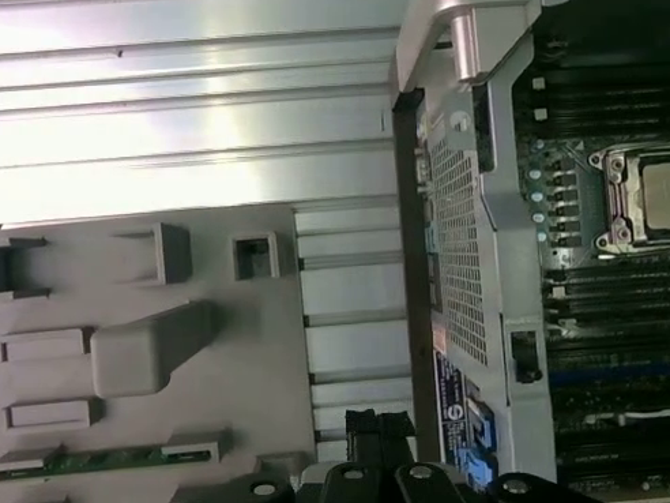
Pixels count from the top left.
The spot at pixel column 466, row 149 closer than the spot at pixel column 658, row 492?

yes

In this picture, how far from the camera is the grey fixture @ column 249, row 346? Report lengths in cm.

37.0

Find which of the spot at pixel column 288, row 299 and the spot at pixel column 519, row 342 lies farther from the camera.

spot at pixel column 288, row 299

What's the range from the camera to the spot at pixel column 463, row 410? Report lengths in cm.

35.7

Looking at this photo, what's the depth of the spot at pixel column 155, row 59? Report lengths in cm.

37.6

